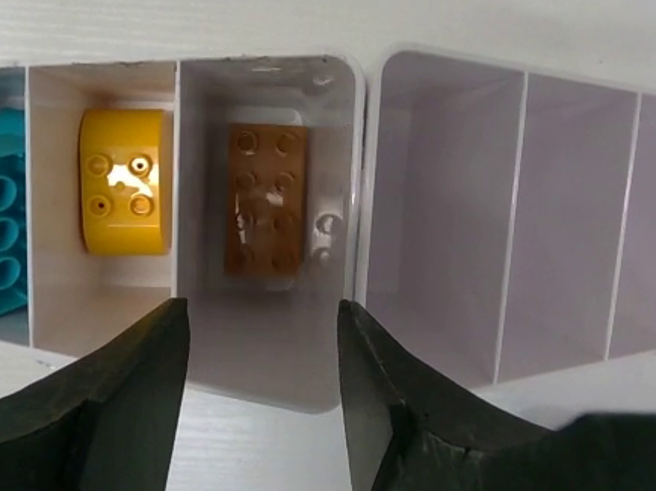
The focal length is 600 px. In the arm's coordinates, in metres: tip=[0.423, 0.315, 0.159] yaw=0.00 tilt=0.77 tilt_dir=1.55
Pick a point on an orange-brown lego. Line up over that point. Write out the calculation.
Orange-brown lego: pixel (268, 153)
Where the gripper would land: (268, 256)
Offset right in the image: about 0.000 m
Offset up in the image: about 0.045 m
Image right, in the arm's axes = (cos(yaw), sin(yaw)) = (cos(0.00), sin(0.00)) = (1.000, 0.000)
Image up, in the arm's axes = (-sin(yaw), cos(yaw)) = (0.000, 1.000)
Move = offset right * image right + offset up * image up = 0.000 * (1.000, 0.000) + 0.045 * (0.000, 1.000) = (0.000, 0.045) m
New position = tip + move = (0.423, 0.315) + (0.000, 0.045) = (0.423, 0.360) m
Distance to move = sqrt(0.000^2 + 0.045^2) = 0.045 m
Lined up before the move (within 0.02 m)? 0.045 >= 0.02, so no
